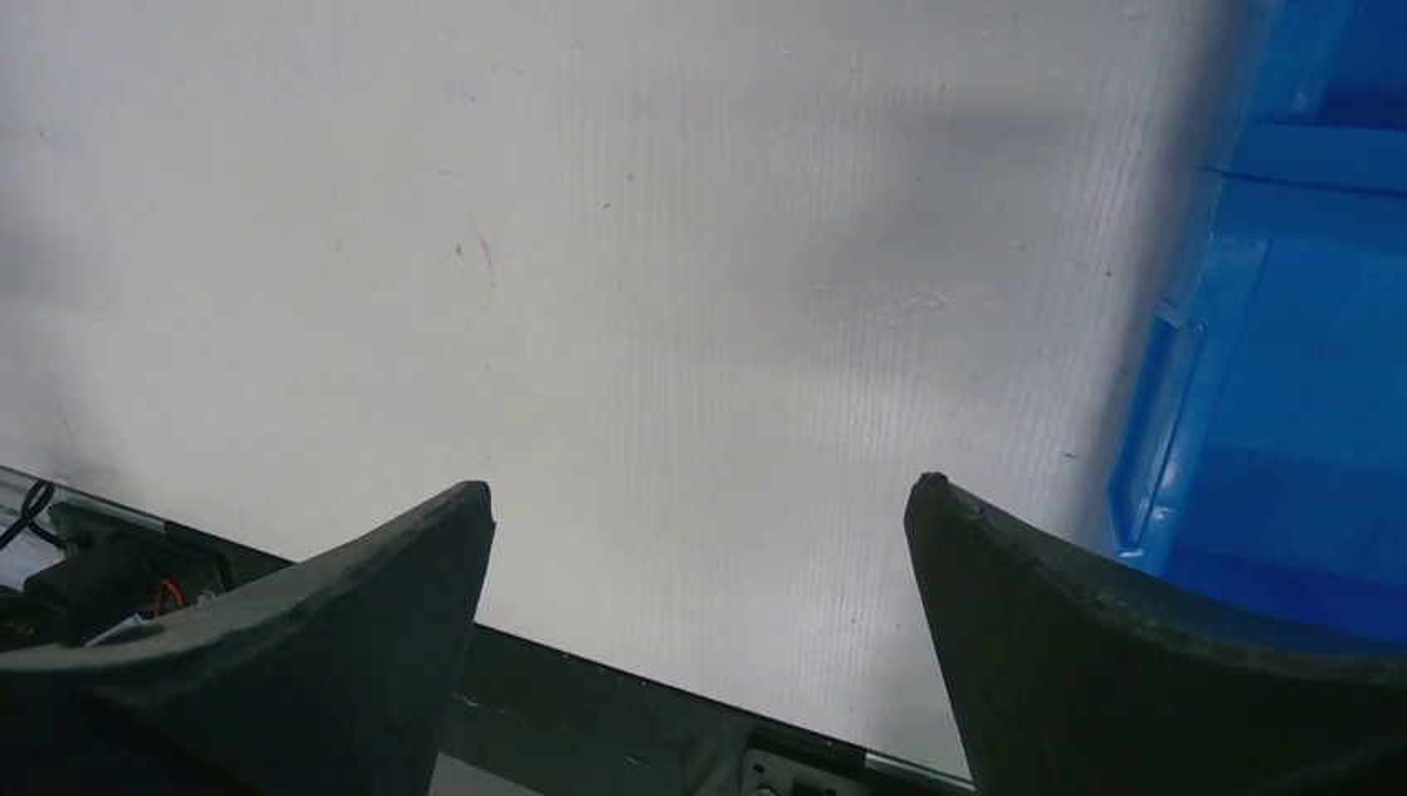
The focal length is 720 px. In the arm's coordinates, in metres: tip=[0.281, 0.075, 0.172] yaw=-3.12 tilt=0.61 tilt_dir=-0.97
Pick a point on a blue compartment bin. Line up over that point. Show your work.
Blue compartment bin: pixel (1258, 485)
Spot straight below the gripper: (836, 306)
Gap right in the picture ≈ 0.157 m
Gap up in the picture ≈ -0.051 m
Picture right, in the arm's axes = (cos(yaw), sin(yaw)) = (cos(-3.12), sin(-3.12)) = (-1.000, -0.022)
Picture up, in the arm's axes = (-sin(yaw), cos(yaw)) = (0.022, -1.000)
Move = gap right × picture right + gap up × picture up = 0.157 × (-1.000, -0.022) + (-0.051) × (0.022, -1.000) = (-0.158, 0.048) m
Target = tip + move = (0.281, 0.075) + (-0.158, 0.048) = (0.123, 0.123) m
Distance to move = √((-0.158)² + 0.048²) = 0.165 m
Lined up already (within 0.02 m)? 0.165 ≥ 0.02, so no
